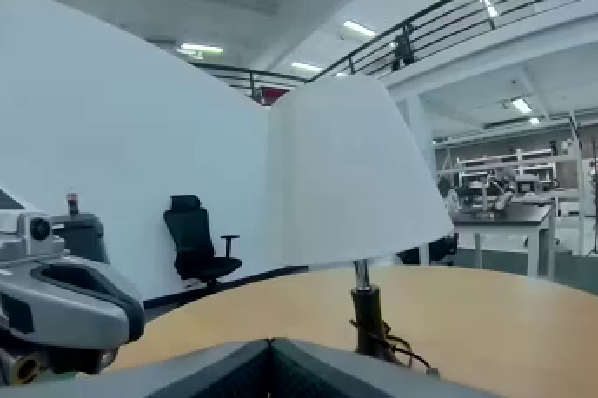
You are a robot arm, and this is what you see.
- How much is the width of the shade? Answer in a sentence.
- It's about 13.3 centimetres across.
